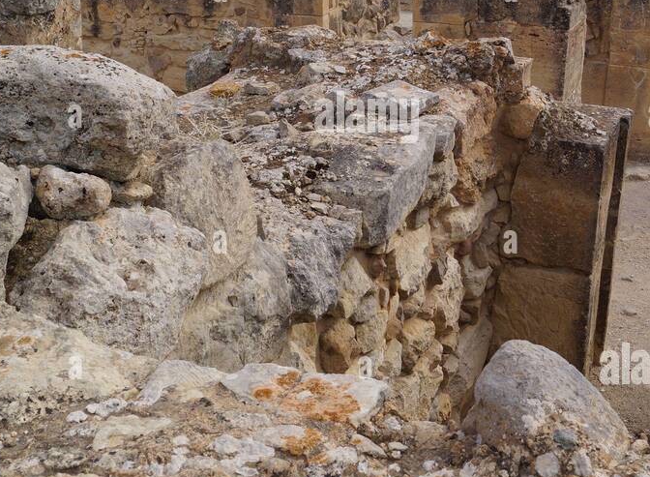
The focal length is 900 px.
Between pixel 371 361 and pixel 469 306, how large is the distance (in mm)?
1525

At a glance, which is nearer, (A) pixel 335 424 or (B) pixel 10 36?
(A) pixel 335 424

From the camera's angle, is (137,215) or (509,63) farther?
(509,63)

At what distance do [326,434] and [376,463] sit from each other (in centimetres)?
15

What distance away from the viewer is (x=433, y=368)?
4858 mm

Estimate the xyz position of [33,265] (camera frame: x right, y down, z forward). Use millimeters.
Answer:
(-907, 81, 2880)

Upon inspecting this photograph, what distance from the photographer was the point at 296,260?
11.6 feet

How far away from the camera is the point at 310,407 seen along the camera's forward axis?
2441 mm

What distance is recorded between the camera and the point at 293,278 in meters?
3.50

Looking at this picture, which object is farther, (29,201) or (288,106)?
(288,106)

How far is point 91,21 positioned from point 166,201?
606 centimetres

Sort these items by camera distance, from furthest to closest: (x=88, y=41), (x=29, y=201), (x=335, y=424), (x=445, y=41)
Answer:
(x=88, y=41)
(x=445, y=41)
(x=29, y=201)
(x=335, y=424)

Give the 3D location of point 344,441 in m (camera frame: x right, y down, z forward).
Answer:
(0.05, 0.50, 2.29)

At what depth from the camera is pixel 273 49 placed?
6417 millimetres

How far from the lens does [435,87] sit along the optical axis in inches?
210

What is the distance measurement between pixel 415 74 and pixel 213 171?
8.10ft

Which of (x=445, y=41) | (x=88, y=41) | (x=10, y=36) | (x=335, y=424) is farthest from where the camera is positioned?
(x=88, y=41)

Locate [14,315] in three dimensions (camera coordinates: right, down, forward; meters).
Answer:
(-0.86, 0.21, 2.58)

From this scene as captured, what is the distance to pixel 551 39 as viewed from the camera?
334 inches

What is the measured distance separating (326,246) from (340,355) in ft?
1.63

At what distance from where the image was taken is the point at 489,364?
260 cm

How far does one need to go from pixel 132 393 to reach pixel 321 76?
354cm

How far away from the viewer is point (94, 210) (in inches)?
119
